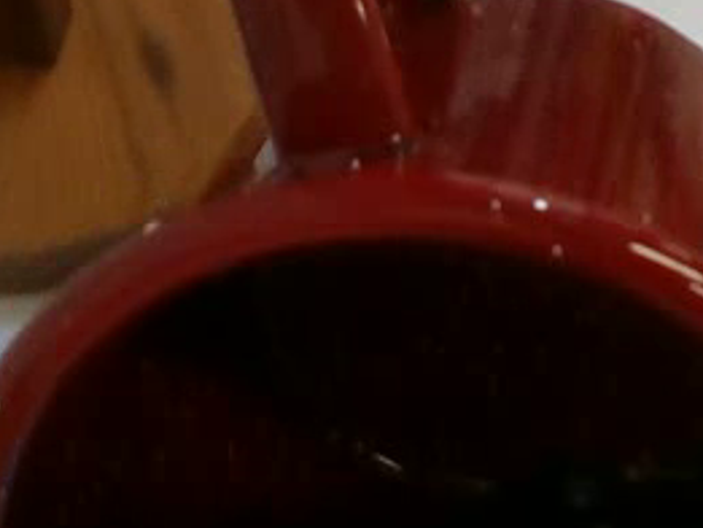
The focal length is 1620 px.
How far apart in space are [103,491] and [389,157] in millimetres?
56

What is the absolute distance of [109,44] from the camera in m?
0.412

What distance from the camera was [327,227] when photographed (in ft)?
0.421

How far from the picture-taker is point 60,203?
38.0cm

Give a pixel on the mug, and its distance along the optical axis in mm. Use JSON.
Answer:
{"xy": [453, 378], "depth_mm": 197}

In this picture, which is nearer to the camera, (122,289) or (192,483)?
(122,289)

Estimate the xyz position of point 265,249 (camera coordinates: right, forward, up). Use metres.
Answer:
(-0.007, 0.130, 0.001)

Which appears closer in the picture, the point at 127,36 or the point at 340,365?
the point at 340,365

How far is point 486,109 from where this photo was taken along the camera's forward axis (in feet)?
0.483

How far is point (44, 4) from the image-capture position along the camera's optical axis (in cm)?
39.6

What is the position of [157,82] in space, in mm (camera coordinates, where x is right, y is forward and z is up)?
(-47, 402, 44)

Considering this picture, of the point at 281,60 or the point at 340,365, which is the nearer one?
the point at 281,60

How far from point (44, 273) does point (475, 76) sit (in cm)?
23.5

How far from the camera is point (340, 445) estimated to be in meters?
0.201

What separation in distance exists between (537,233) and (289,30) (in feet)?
0.093

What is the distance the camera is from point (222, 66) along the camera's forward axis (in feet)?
1.331

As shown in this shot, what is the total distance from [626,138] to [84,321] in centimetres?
5.0

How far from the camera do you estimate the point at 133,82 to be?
0.402 metres
